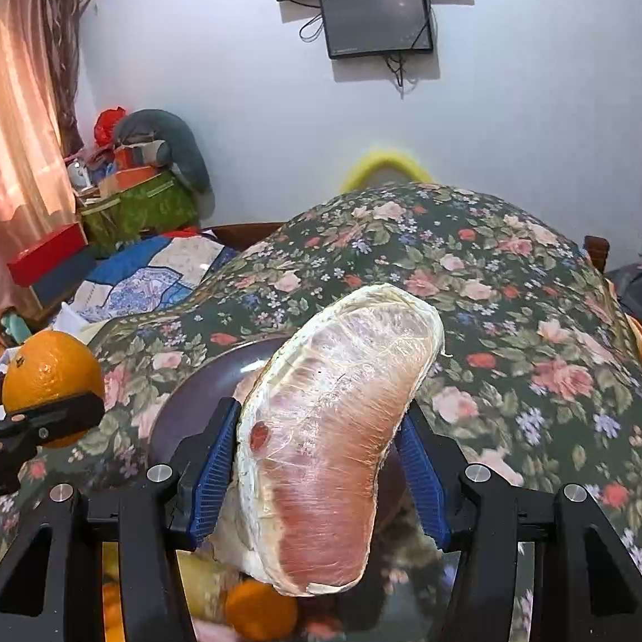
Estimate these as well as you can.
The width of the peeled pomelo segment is 4.7 cm.
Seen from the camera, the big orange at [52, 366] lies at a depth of 13.4 cm.
